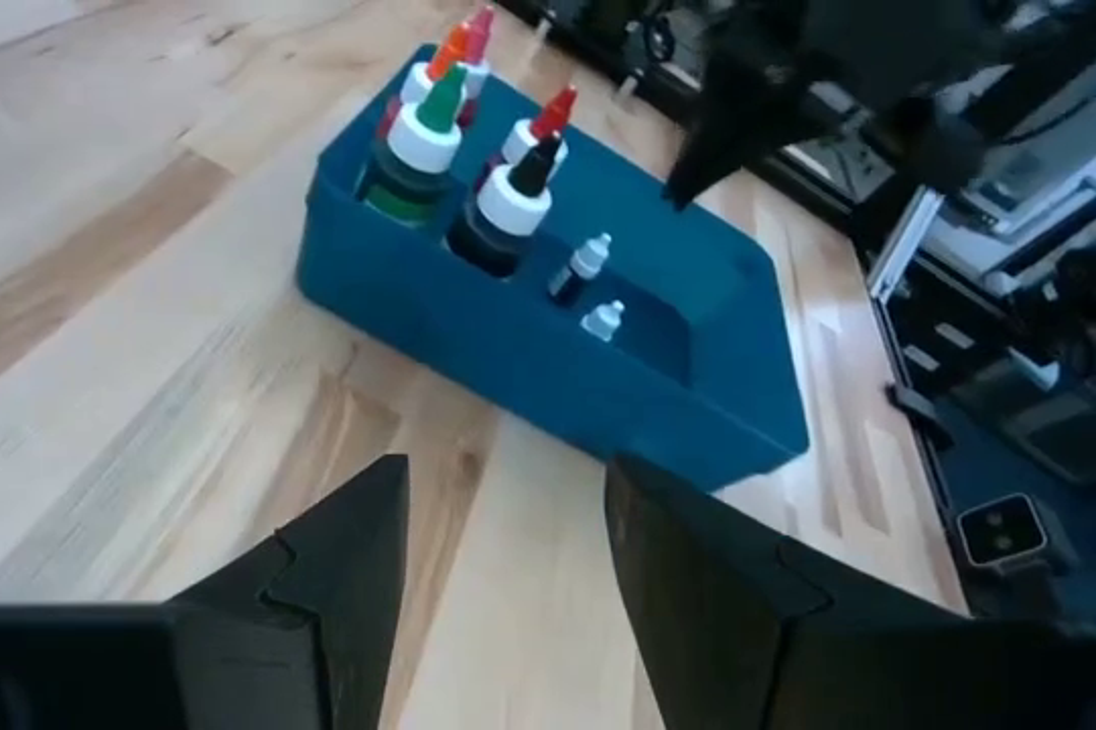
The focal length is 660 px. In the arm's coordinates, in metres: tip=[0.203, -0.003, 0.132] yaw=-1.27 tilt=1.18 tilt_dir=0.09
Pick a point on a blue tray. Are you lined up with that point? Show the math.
Blue tray: pixel (680, 396)
Spot straight below the gripper: (272, 724)
Offset right in the image ~ 0.132 m
Offset up in the image ~ 0.129 m
Image right, in the arm's axes = (cos(yaw), sin(yaw)) = (cos(-1.27), sin(-1.27)) = (0.296, -0.955)
Image up, in the arm's axes = (-sin(yaw), cos(yaw)) = (0.955, 0.296)
Move = offset right * image right + offset up * image up = 0.132 * (0.296, -0.955) + 0.129 * (0.955, 0.296) = (0.162, -0.088) m
New position = tip + move = (0.203, -0.003) + (0.162, -0.088) = (0.365, -0.091) m
Distance to move = sqrt(0.162**2 + (-0.088)**2) = 0.184 m
Lined up (within 0.02 m)? 0.184 >= 0.02, so no
